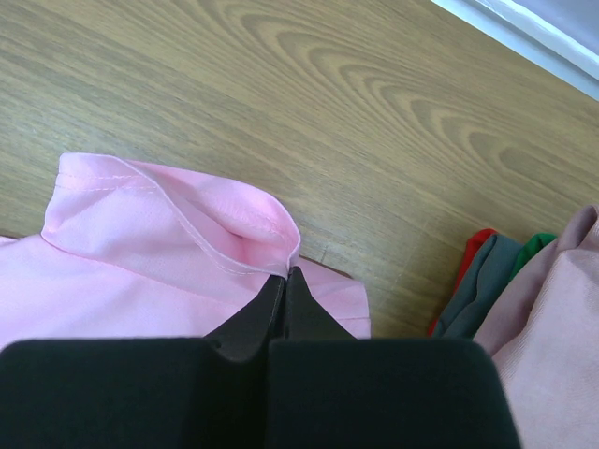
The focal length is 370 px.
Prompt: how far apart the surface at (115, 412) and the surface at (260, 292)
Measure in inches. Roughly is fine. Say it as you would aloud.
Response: Three inches.

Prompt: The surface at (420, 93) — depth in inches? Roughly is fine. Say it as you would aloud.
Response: Nine inches.

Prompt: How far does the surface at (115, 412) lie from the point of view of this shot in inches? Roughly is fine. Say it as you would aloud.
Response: One inch.

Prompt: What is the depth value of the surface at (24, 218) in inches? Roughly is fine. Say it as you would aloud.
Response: Eight inches.

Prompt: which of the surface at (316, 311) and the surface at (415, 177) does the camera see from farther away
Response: The surface at (415, 177).

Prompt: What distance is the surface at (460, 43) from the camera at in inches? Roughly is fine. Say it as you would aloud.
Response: Nine inches.

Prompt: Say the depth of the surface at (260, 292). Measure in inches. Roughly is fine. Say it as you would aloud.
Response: Five inches.

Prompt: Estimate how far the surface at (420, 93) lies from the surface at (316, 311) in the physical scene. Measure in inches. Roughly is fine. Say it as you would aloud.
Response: Seven inches.

